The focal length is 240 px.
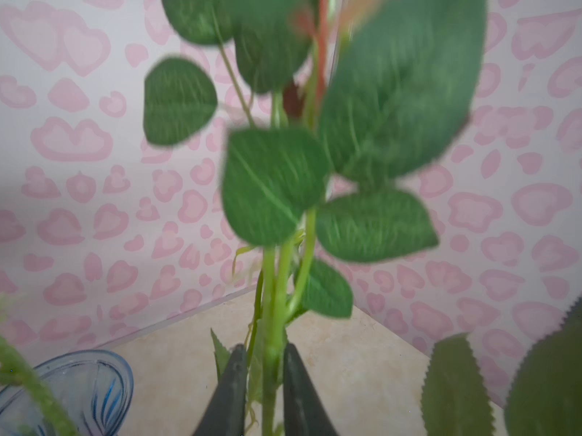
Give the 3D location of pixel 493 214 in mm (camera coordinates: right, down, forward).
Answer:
(392, -6, 525)

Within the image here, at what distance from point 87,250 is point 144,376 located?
0.771 feet

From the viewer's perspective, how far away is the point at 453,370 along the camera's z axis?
0.111m

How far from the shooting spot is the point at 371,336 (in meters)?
0.611

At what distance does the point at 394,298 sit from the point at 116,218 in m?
0.684

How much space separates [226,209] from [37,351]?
0.582 m

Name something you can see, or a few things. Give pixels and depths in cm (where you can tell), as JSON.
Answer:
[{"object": "green stem", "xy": [277, 302]}, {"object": "blue-to-purple vase", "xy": [82, 389], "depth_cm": 18.6}]

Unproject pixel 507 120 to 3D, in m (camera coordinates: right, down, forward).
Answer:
(0.391, -0.166, 0.491)

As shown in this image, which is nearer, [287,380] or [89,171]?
[287,380]

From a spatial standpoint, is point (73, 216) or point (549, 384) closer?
point (549, 384)

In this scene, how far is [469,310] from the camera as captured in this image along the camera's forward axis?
22.66 inches

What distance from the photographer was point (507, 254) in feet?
1.704

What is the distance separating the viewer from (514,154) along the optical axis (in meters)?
0.493

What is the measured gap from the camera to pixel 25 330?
1.202 ft

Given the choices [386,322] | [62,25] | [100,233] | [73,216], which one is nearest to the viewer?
[62,25]

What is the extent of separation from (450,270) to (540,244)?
151 millimetres

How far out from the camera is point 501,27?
479 millimetres

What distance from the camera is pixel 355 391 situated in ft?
1.560
